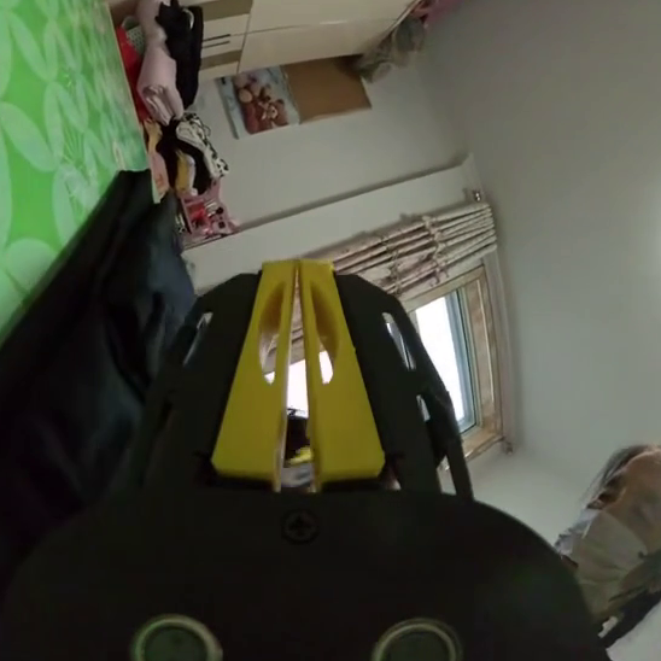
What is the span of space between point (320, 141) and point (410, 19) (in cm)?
101.0

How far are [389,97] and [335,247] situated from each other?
1.279 meters

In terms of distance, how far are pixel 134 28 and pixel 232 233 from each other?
4.348ft

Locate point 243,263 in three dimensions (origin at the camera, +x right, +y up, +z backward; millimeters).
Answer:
(-530, 399, -1987)

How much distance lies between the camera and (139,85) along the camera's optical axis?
80.1cm

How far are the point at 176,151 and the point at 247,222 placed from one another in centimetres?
70.8

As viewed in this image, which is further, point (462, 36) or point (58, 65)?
point (462, 36)

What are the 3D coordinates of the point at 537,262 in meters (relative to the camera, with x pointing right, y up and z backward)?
(1.524, 0.431, -2.221)

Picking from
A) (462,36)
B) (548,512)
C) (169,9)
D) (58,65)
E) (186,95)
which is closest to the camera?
(58,65)

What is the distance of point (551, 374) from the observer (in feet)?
8.223

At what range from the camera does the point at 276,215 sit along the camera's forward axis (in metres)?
2.080

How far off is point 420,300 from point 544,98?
63.26 inches

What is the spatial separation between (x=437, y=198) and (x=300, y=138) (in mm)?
1105

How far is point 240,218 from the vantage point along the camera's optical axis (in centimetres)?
201.2

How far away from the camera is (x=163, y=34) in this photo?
722 millimetres

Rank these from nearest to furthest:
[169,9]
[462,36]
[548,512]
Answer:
[169,9], [462,36], [548,512]

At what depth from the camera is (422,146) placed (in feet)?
7.575

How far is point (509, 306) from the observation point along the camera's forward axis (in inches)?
105.31

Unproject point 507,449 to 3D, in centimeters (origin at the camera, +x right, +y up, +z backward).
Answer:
(186.1, -129.0, -329.7)

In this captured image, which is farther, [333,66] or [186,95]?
[333,66]

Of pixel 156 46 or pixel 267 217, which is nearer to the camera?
pixel 156 46

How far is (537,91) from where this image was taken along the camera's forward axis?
1517 mm

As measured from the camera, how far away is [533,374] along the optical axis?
8.846ft
